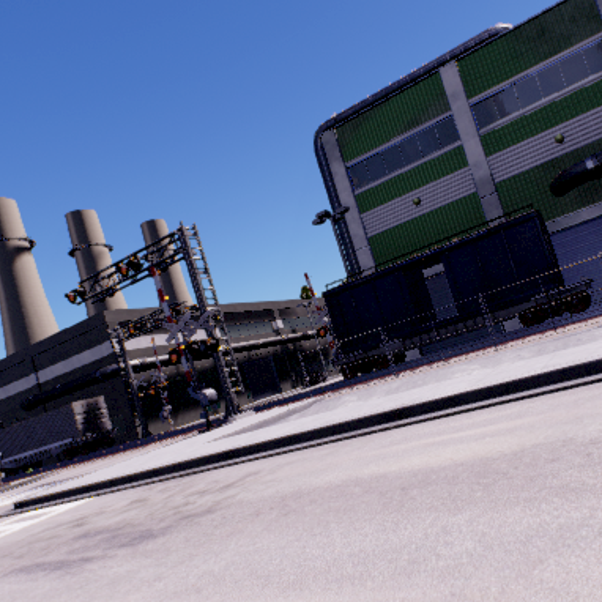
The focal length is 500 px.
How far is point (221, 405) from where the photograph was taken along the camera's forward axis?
5075 cm

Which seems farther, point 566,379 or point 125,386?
point 125,386

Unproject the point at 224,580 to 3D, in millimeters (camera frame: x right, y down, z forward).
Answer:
(-552, 2111, 3809)

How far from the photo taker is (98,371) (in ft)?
140

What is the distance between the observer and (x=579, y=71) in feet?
78.0

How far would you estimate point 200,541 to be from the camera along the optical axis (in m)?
5.20

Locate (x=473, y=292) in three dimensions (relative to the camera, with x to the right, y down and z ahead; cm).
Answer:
(786, -38, 2190)

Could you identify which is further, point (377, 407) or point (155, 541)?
point (377, 407)

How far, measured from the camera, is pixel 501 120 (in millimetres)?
25811

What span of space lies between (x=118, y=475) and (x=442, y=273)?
20.7m

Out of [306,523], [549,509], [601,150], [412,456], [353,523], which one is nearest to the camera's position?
[549,509]

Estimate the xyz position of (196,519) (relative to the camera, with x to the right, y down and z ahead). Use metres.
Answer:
(-1.25, 2.71, 6.35)

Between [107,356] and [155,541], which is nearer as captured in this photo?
[155,541]

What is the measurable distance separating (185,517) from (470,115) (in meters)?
25.9

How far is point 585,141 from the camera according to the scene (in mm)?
23550

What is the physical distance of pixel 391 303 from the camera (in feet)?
79.4

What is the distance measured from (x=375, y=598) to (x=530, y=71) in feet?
93.1

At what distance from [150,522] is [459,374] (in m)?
10.9

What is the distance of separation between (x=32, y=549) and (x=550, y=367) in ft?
27.6

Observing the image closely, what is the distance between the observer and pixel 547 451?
4.21 meters

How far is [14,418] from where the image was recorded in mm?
51940

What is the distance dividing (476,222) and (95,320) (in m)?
32.2

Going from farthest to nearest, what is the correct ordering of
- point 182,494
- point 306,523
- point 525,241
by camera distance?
point 525,241, point 182,494, point 306,523
